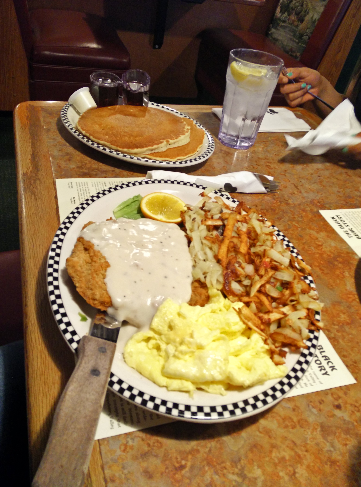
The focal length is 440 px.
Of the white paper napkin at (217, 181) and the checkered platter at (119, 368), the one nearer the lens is the checkered platter.
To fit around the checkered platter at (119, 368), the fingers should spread two hundred forty-seven millimetres.
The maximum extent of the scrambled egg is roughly one hundred forty-nine millimetres.
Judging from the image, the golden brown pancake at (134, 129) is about one hundred ninety millimetres long.
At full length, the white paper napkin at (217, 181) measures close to one hundred ninety-one millimetres.
